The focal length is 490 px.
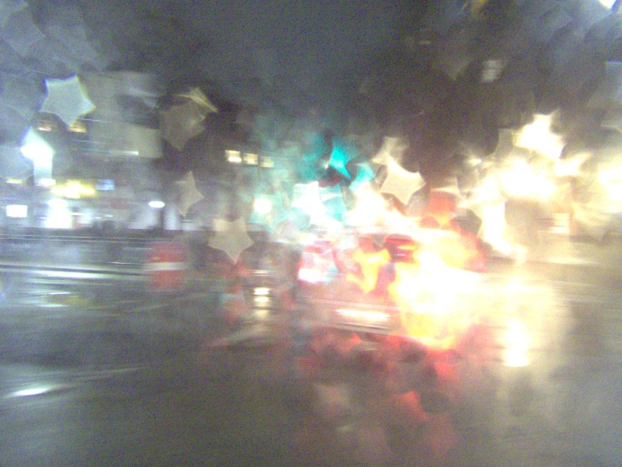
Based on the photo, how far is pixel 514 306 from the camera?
378 inches

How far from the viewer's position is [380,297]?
4717mm

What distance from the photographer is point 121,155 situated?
6.25 metres

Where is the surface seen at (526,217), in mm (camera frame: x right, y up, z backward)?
(11251, 832, -26571)

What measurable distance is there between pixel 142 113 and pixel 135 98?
271 mm

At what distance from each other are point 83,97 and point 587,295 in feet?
36.6

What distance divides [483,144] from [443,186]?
381 centimetres

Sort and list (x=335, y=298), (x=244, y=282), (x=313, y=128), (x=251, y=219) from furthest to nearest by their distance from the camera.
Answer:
(x=251, y=219)
(x=313, y=128)
(x=244, y=282)
(x=335, y=298)

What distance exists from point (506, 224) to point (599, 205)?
17.1 ft

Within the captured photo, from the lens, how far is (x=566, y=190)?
23.9 metres

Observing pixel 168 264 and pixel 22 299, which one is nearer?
pixel 168 264

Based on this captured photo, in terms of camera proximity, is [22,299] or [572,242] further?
[572,242]

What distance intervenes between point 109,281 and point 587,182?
2332cm

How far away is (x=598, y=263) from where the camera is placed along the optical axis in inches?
861

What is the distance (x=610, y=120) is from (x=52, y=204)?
50.3 m

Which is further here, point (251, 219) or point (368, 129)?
point (251, 219)

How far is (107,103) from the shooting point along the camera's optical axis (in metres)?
6.26

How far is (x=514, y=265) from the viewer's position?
2157cm

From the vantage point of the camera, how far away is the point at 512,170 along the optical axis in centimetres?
2750

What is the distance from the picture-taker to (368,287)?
15.6 feet

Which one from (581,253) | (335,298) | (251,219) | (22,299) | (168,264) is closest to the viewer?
(335,298)

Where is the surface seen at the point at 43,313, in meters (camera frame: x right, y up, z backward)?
(-4.06, -1.17, -7.21)

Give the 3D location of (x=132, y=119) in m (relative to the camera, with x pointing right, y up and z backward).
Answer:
(-2.37, 1.45, -6.33)
